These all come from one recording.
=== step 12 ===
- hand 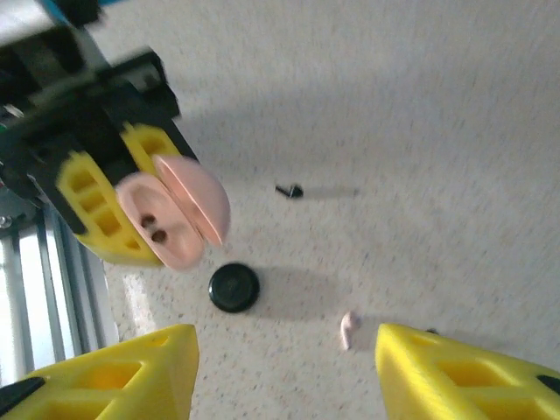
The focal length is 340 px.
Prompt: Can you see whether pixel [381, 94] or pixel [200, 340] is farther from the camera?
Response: Pixel [381, 94].

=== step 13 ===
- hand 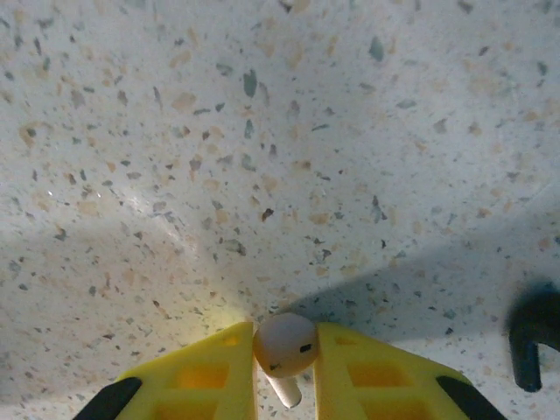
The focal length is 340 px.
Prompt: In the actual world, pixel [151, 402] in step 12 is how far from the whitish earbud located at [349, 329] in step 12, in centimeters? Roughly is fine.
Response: 27 cm.

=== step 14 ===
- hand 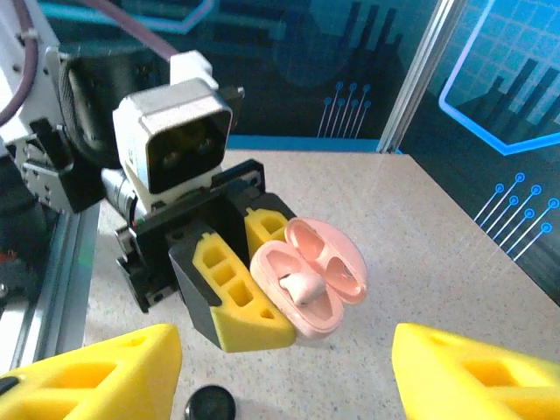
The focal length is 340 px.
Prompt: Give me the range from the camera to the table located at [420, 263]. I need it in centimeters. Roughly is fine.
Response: 58 cm.

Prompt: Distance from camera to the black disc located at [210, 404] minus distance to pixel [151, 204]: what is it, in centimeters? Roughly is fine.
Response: 15 cm.

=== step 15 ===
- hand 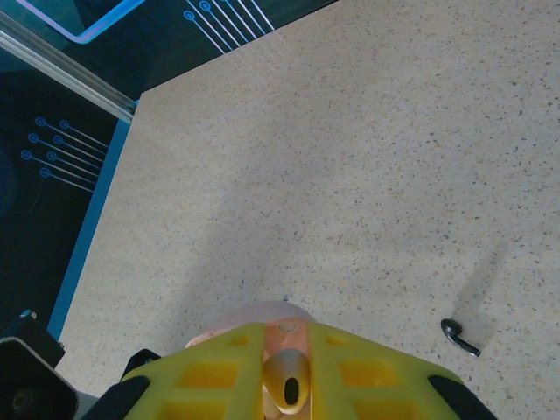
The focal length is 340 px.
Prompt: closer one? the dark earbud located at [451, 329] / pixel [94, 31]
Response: The dark earbud located at [451, 329].

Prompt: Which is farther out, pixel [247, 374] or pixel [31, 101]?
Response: Pixel [31, 101].

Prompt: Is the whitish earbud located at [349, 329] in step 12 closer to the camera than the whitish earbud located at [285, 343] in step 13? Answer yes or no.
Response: No.

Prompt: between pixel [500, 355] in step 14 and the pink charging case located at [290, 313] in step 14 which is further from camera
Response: The pink charging case located at [290, 313] in step 14.

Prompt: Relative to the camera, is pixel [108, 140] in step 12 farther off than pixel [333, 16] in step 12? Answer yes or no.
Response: No.

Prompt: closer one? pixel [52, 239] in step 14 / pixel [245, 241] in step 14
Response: Pixel [245, 241] in step 14.

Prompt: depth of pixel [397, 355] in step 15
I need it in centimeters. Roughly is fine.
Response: 7 cm.

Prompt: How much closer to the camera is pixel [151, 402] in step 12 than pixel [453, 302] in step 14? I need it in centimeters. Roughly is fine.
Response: 46 cm.

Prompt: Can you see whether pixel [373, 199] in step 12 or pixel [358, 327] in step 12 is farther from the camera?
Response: Pixel [373, 199] in step 12.

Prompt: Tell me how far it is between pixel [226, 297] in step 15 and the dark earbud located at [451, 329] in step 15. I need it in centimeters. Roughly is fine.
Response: 25 cm.

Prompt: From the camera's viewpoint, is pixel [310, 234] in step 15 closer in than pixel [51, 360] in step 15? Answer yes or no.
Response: No.

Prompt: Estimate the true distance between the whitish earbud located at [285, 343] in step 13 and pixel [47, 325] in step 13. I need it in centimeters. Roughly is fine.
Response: 7 cm.

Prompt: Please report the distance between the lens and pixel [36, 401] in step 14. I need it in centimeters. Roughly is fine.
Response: 6 cm.

